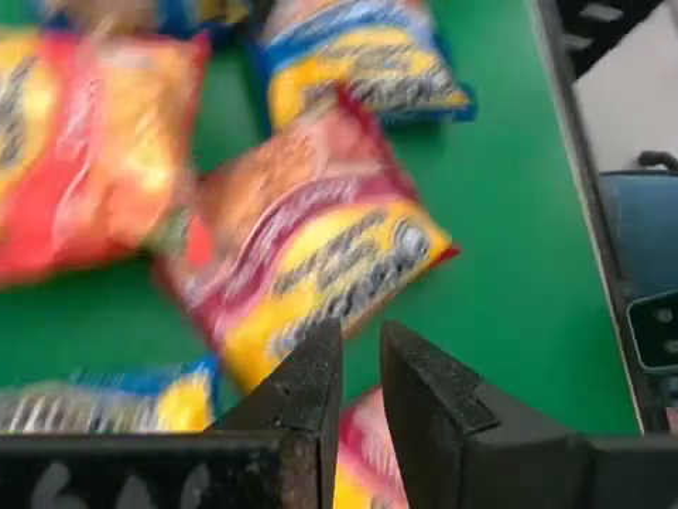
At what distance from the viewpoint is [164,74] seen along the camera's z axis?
0.21 meters

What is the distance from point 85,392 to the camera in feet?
0.55

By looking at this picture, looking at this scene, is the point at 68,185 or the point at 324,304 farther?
the point at 324,304

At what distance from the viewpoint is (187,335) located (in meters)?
0.21

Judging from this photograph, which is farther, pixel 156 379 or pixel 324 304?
pixel 324 304

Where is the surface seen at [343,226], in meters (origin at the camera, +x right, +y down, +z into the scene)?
(0.002, -0.013, 0.216)

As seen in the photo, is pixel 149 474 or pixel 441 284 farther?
pixel 441 284

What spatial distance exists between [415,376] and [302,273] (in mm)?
132

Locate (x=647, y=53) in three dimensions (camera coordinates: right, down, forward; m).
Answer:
(1.133, -0.740, 1.720)

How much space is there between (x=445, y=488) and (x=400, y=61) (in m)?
0.25

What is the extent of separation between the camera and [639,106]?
1.58 m

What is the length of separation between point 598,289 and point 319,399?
29.1 cm

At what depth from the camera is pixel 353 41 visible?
0.27m

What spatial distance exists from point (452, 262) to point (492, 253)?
30 millimetres

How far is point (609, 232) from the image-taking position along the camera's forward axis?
1.070 ft

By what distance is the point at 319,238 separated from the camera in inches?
8.32

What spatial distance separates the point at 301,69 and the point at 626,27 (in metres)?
0.54

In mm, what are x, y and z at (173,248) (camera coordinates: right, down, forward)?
(-71, -3, 194)

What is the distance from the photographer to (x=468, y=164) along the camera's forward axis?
1.009ft

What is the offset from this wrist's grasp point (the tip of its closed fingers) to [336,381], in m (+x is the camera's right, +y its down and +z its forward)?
(-0.006, 0.001, -0.032)

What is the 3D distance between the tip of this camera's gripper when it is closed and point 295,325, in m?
0.10

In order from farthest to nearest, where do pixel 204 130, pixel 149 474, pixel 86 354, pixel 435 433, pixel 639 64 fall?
pixel 639 64, pixel 204 130, pixel 86 354, pixel 435 433, pixel 149 474

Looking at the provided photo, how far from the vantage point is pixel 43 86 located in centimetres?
19.1

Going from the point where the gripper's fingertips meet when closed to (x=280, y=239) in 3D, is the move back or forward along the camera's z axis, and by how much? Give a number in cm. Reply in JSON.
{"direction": "forward", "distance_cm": 10.0}

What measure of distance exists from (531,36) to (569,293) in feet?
0.74

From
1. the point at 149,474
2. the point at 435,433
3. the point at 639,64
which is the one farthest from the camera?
the point at 639,64

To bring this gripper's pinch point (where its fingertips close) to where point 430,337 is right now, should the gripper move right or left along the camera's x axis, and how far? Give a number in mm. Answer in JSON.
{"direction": "right", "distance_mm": 44}
